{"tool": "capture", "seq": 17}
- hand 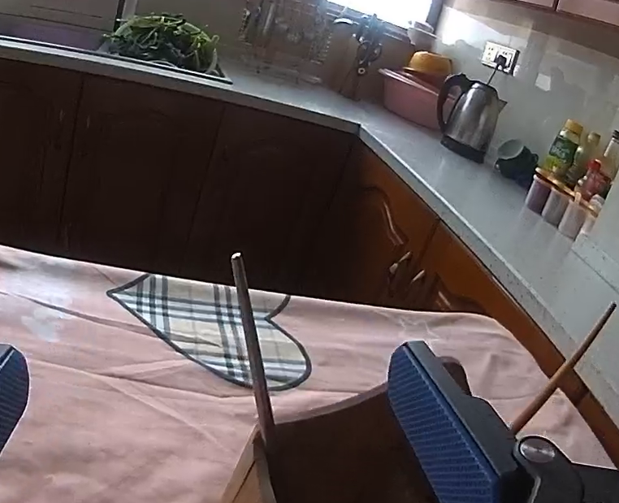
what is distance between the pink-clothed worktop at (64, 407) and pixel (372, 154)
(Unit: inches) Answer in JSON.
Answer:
{"value_in": 39.6}
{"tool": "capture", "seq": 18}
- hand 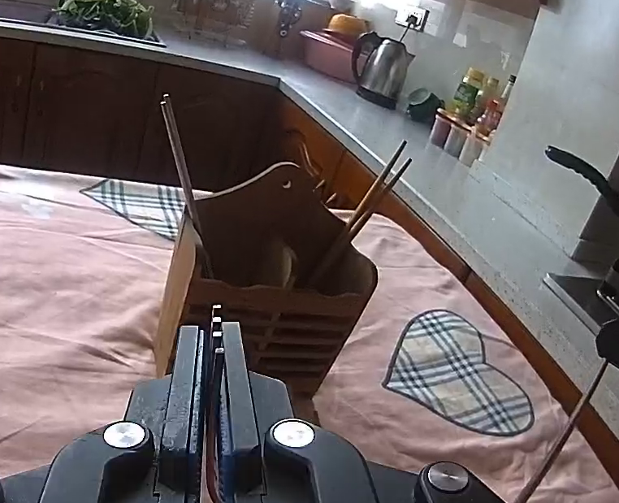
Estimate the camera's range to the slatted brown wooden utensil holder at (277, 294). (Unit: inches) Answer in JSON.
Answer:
{"value_in": 14.0}
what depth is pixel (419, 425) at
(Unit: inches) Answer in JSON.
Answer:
{"value_in": 17.8}
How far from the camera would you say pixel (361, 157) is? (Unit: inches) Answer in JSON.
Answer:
{"value_in": 41.1}
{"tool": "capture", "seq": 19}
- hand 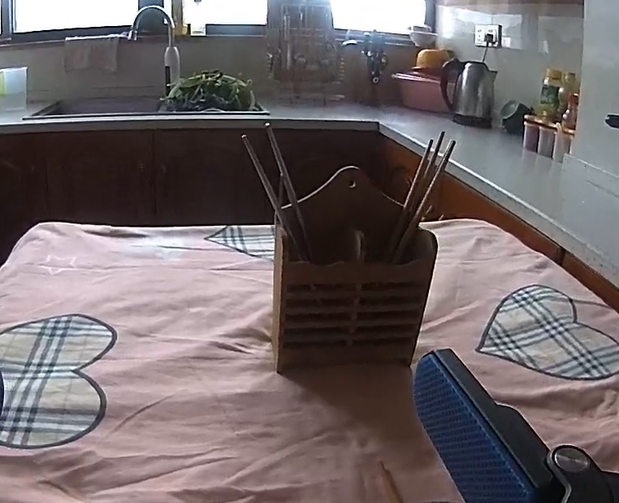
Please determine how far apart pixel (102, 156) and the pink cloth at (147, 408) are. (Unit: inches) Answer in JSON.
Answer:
{"value_in": 47.2}
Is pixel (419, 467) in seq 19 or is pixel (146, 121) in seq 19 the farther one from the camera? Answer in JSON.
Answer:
{"value": "pixel (146, 121) in seq 19"}
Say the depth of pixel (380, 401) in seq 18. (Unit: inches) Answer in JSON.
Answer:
{"value_in": 18.3}
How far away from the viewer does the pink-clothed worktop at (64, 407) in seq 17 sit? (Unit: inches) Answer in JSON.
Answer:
{"value_in": 12.3}
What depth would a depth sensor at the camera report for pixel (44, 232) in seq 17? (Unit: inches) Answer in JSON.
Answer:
{"value_in": 47.1}
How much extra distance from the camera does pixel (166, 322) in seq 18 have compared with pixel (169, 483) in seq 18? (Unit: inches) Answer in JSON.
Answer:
{"value_in": 12.1}
